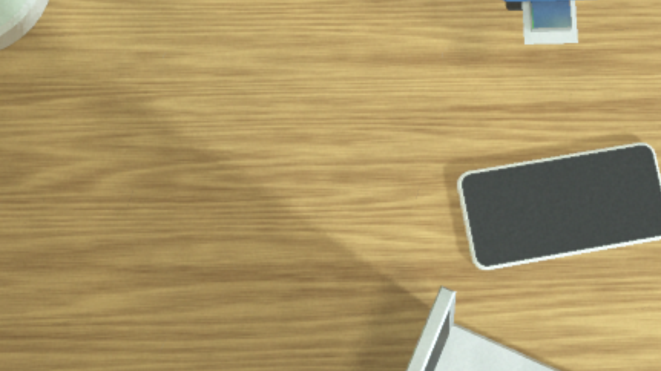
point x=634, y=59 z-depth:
31.5 in
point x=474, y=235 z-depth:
30.3 in
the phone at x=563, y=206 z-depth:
30.5 in
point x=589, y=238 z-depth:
30.4 in
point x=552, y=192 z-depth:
30.5 in
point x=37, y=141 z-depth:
30.2 in
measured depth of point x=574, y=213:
30.5 in
